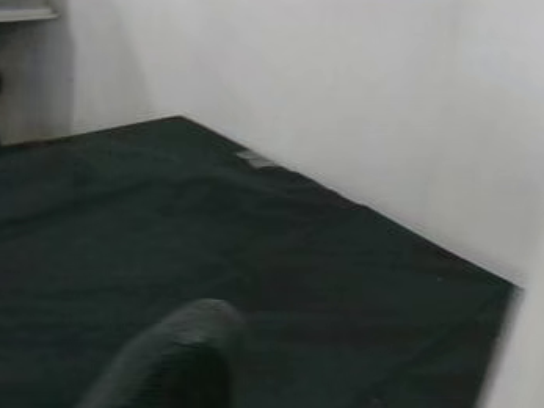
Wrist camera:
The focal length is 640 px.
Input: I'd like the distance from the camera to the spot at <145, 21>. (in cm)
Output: It's roughly 87.5 cm from the lens.
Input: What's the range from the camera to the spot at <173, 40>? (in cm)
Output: About 85.6 cm.
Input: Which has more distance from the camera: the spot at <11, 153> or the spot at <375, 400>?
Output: I'd go with the spot at <11, 153>.
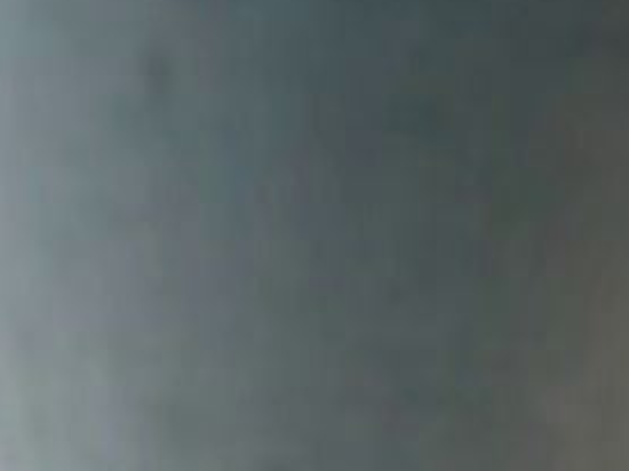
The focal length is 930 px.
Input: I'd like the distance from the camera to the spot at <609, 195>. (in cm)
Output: It's roughly 4.5 cm from the lens.
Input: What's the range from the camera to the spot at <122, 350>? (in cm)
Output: About 4.8 cm.
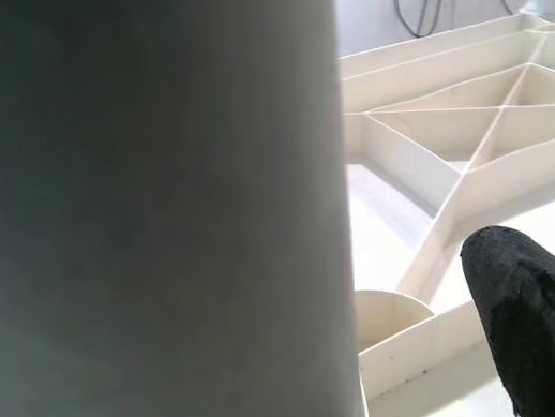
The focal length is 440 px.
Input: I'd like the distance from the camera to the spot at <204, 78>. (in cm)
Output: It's roughly 4.3 cm from the lens.
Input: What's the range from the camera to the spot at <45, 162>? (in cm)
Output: About 4.2 cm.
